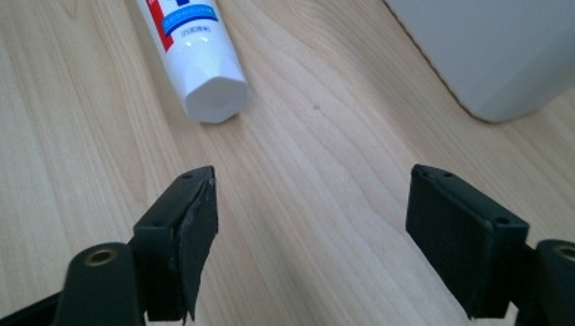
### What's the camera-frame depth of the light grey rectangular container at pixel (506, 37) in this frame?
Approximately 16.3 cm.

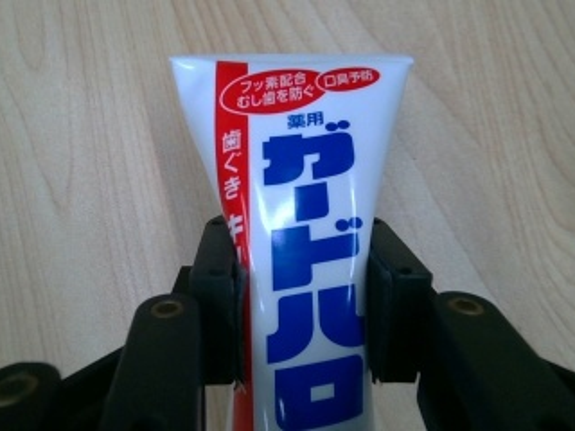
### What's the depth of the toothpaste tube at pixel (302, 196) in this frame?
Approximately 7.8 cm.

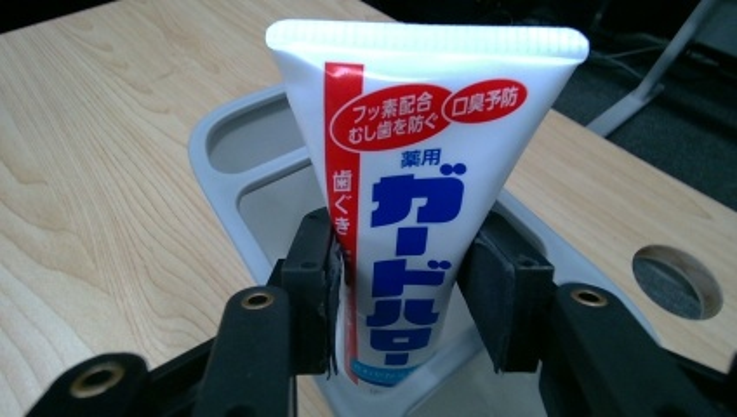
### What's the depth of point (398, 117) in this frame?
Approximately 6.2 cm.

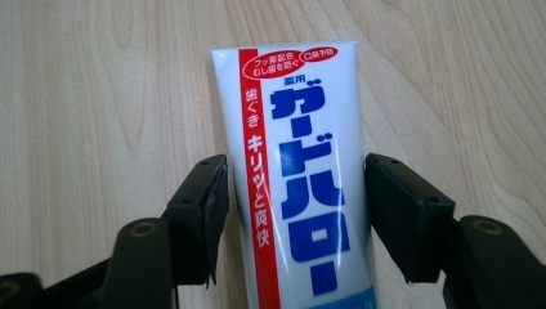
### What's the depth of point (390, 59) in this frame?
Approximately 12.9 cm.

